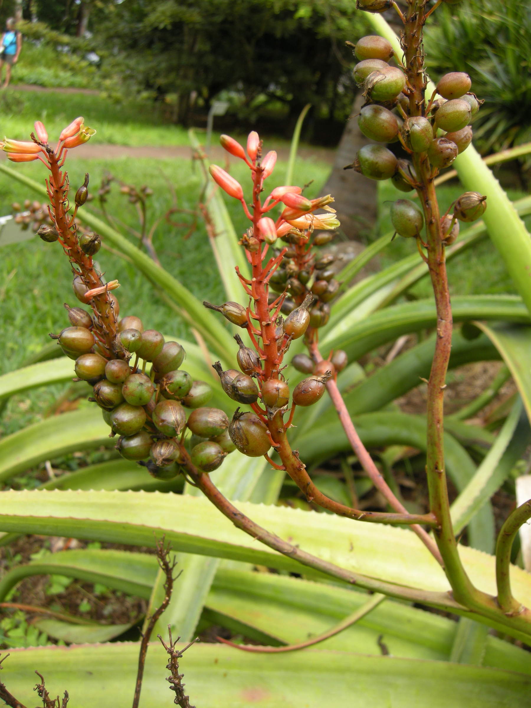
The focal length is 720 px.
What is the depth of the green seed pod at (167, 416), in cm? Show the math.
Edge pixels: (168, 399), (168, 436)
Actual size ≈ 2.3 cm
Apparent size = 436 - 399 = 37 px
Depth = focal length * actual size / apparent size = 720 * 2.3 / 37 = 44.8 cm
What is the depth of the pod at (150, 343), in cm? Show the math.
Edge pixels: (155, 330), (146, 361)
Actual size ≈ 2.1 cm
Apparent size = sqrt((155 - 146)^2 + (361 - 330)^2) = 32 px
Depth = focal length * actual size / apparent size = 720 * 2.1 / 32 = 47.2 cm
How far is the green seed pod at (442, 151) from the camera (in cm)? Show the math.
Edge pixels: (442, 137), (442, 168)
Actual size ≈ 1.9 cm
Apparent size = 168 - 137 = 31 px
Depth = focal length * actual size / apparent size = 720 * 1.9 / 31 = 44.1 cm
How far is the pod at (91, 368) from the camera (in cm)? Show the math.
Edge pixels: (75, 361), (107, 361)
Actual size ≈ 2.1 cm
Apparent size = 107 - 75 = 32 px
Depth = focal length * actual size / apparent size = 720 * 2.1 / 32 = 47.2 cm
